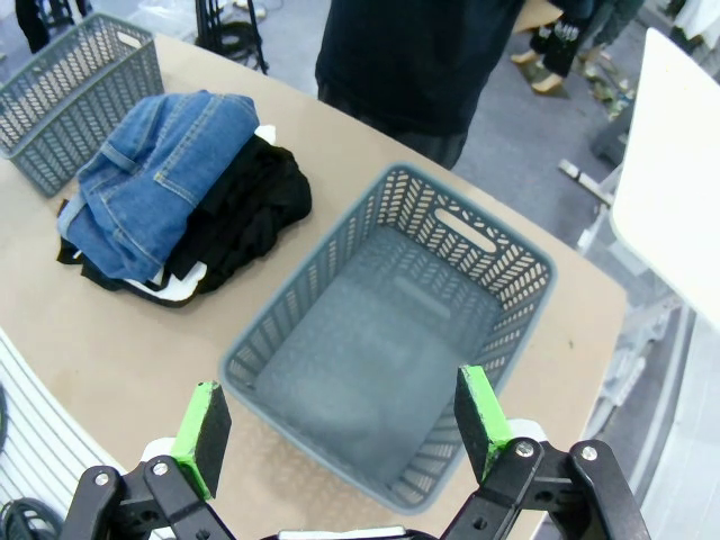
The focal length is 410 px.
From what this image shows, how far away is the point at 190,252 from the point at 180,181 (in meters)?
0.082

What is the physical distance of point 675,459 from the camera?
1.182 metres

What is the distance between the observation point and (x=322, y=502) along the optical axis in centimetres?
41.3

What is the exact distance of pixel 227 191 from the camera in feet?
1.401

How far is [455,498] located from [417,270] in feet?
0.950

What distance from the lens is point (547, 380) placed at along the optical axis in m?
0.493

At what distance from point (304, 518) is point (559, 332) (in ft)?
1.338

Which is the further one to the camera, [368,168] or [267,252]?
[368,168]

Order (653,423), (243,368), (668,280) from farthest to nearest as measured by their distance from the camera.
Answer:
(653,423)
(668,280)
(243,368)

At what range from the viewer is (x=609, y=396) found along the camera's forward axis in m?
1.342

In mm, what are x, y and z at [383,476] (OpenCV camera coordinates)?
(26, 221, 427)

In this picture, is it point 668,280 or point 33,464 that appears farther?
point 668,280

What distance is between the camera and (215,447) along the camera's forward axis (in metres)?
0.118

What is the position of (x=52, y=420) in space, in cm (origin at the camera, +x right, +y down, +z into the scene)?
(-51.2, 23.2, 51.7)

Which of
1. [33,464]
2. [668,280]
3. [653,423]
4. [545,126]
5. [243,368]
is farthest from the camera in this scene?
[545,126]

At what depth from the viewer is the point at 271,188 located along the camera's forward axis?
1.566 feet

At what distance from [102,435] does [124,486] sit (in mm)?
428

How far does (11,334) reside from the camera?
1.403 ft

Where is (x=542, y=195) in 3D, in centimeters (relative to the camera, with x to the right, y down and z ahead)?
(84.3, -39.4, 173.2)

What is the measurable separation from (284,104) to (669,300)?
90.9cm

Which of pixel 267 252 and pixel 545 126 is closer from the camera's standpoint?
pixel 267 252

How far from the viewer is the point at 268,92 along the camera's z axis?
0.628 m

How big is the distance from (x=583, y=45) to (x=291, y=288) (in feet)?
9.495
